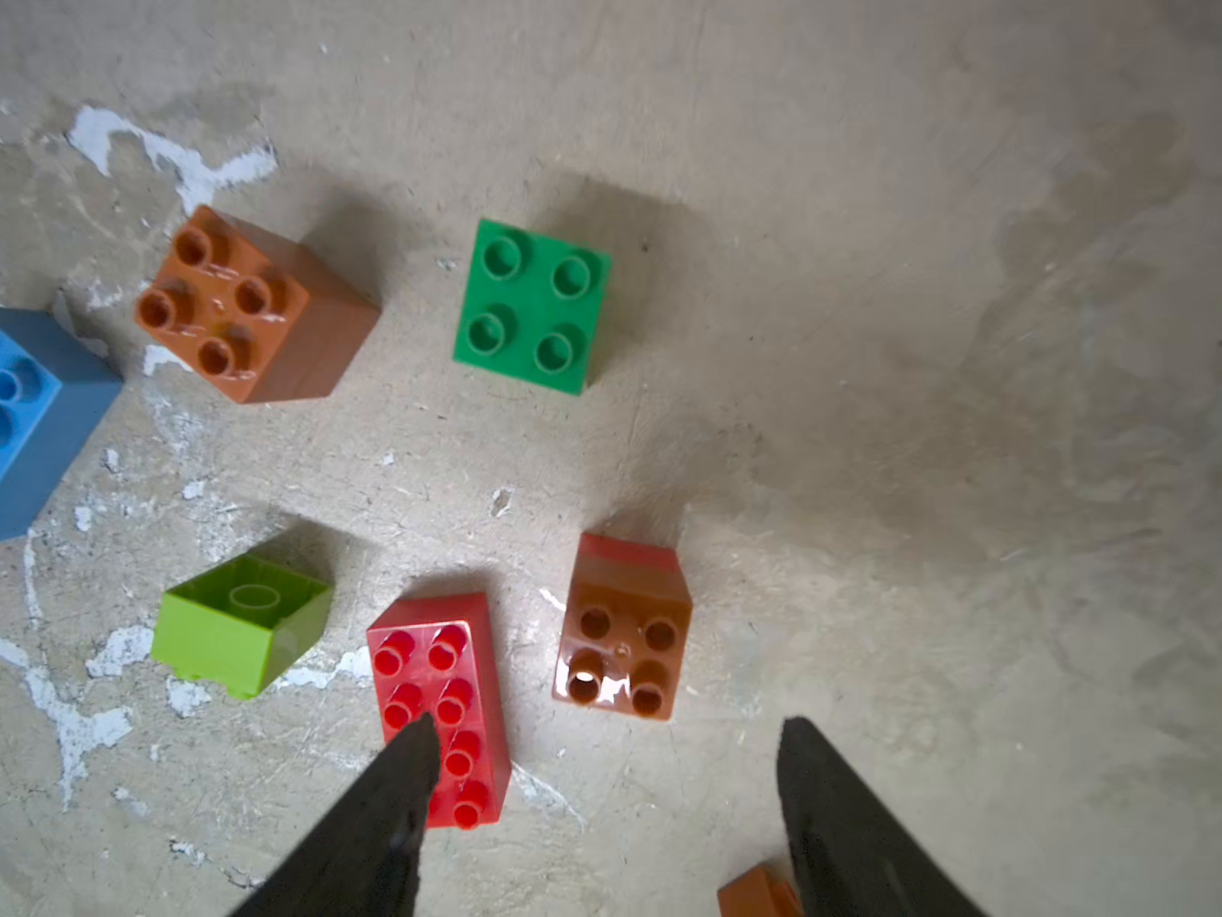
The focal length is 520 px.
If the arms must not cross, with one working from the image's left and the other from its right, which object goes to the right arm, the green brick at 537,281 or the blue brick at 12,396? the green brick
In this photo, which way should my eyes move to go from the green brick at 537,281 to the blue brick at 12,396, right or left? left
